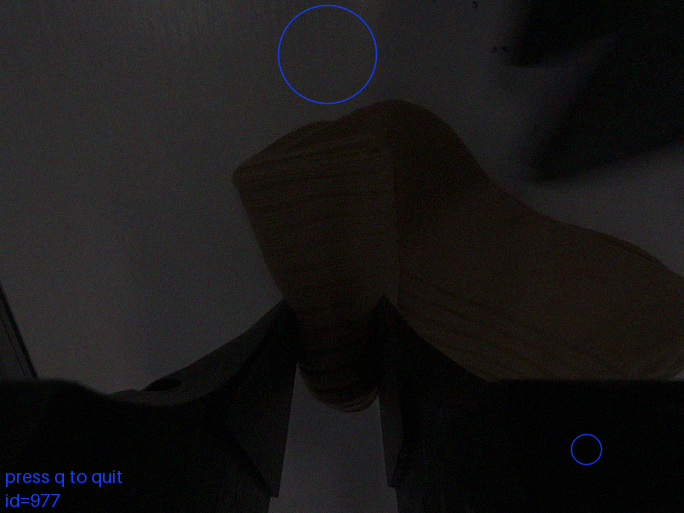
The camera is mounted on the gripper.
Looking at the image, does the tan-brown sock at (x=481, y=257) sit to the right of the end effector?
yep
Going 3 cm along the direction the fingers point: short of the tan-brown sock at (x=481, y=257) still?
nope
